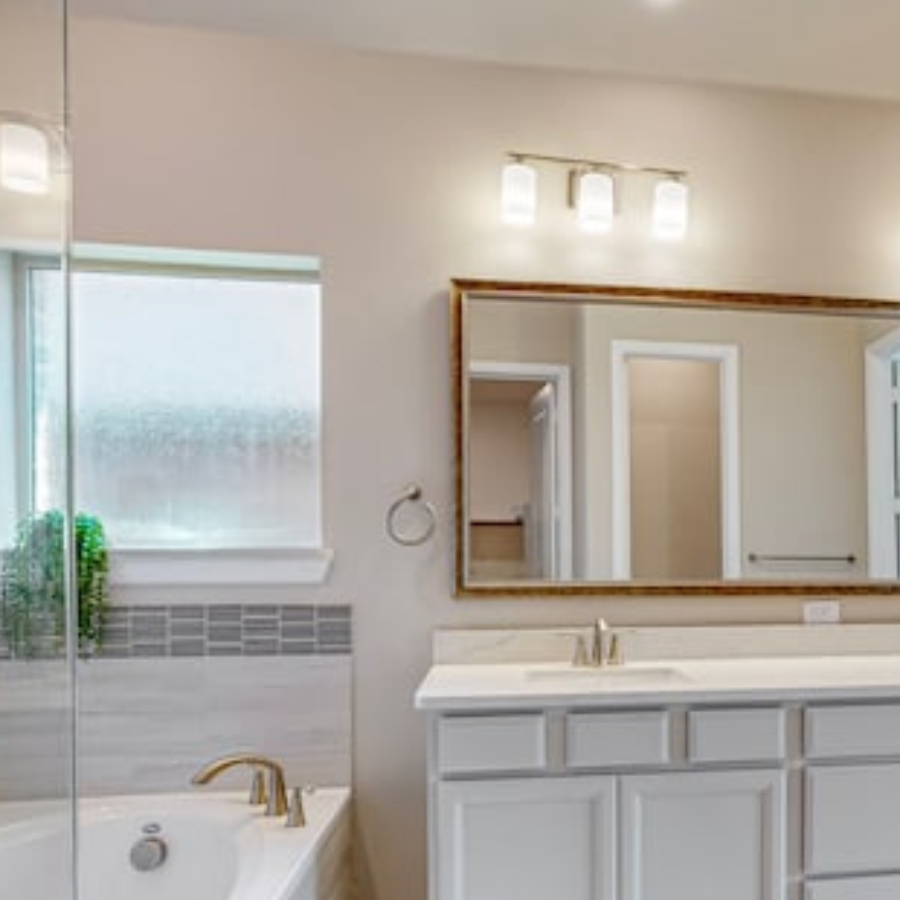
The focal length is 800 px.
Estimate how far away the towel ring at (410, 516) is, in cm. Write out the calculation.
Endpoints: (414, 485), (414, 548)
Real size ≈ 18.8 cm
Apparent size = 548 - 485 = 63 px
Distance = focal length · real size / apparent size = 800 · 18.8 / 63 = 238.7 cm
